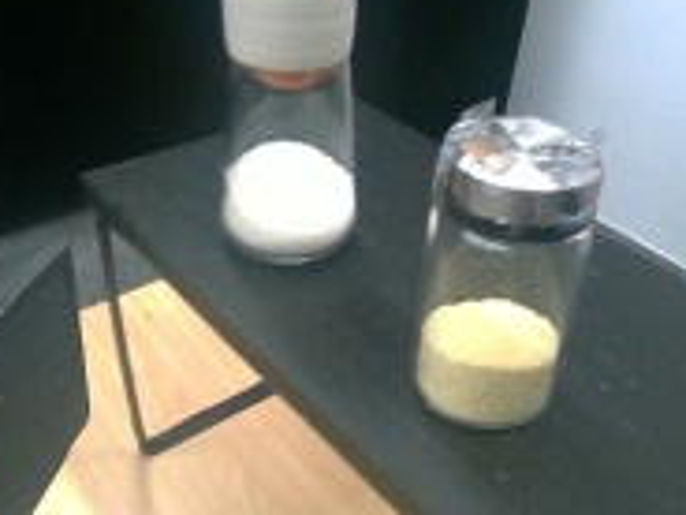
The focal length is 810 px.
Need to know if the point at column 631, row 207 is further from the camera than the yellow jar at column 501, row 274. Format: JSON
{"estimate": true}
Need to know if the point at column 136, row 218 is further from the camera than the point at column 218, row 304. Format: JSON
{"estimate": true}
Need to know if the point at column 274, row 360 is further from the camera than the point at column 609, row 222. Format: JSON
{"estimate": false}
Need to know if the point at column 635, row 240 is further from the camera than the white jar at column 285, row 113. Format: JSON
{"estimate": true}
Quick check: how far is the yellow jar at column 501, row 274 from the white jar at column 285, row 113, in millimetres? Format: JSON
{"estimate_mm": 127}
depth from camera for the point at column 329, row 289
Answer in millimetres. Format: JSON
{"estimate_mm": 374}
